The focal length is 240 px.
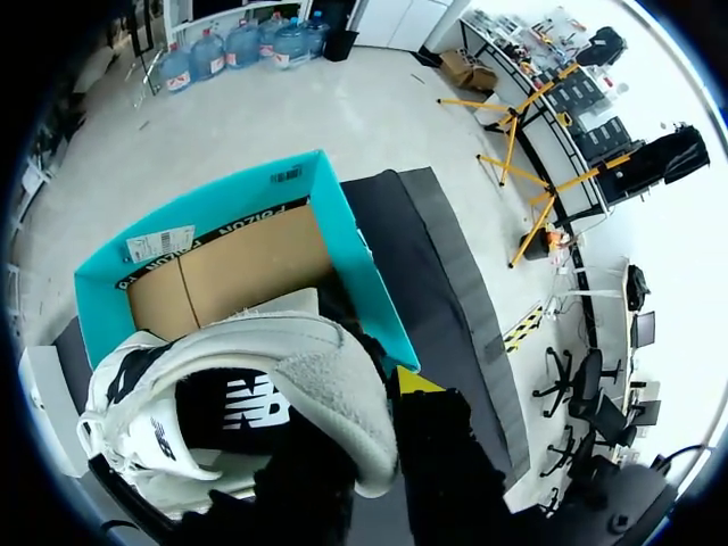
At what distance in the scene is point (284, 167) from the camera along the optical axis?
0.800ft

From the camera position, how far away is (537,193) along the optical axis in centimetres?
193.5

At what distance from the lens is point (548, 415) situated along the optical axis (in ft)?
4.943

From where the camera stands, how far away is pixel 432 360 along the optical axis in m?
0.428

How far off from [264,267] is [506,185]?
206.4 cm

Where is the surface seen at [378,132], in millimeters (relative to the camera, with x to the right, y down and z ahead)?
(-20, -994, 1395)

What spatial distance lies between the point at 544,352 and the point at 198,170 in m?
2.831

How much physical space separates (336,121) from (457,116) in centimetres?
117.0

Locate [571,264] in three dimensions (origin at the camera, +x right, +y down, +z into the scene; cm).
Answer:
(208.1, -16.9, 200.3)

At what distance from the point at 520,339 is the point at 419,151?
1.551 meters

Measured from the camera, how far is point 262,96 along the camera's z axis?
3.755 feet

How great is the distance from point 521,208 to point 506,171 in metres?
0.362

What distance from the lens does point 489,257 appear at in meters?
1.538

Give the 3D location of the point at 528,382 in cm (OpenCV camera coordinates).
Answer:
(118.5, 82.8, 153.2)

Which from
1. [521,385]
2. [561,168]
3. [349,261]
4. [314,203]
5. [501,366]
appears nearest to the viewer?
[349,261]

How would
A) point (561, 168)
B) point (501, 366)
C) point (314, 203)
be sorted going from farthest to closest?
1. point (561, 168)
2. point (501, 366)
3. point (314, 203)

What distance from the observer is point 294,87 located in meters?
1.238

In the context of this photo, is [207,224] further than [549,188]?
No

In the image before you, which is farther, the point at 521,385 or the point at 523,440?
the point at 521,385

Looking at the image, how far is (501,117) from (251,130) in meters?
2.063

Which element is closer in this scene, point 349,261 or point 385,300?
point 385,300

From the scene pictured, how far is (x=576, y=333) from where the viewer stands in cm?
190.1

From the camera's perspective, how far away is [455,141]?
1636mm
